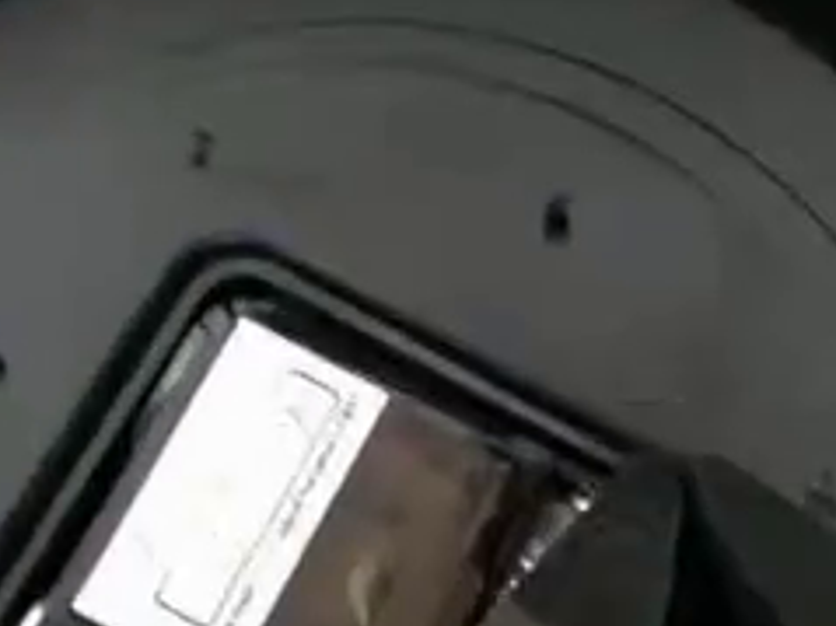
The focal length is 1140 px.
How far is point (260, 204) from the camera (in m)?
0.15
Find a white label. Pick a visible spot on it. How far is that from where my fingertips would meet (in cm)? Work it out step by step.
Where the fingertips would meet: at (693, 525), depth ≈ 10.9 cm
White label: at (187, 578), depth ≈ 13.0 cm
Ahead = object depth - fingertip depth = 13.0 - 10.9 = 2.1 cm
Right of the fingertips ≈ -5.6 cm
Down from the fingertips ≈ 1.0 cm
Straight-line distance = sqrt(ahead^2 + right^2 + down^2) = sqrt(2.1^2 + (-5.6)^2 + 1.0^2) = 6.1 cm
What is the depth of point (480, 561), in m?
0.13
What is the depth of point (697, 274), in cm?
14.6
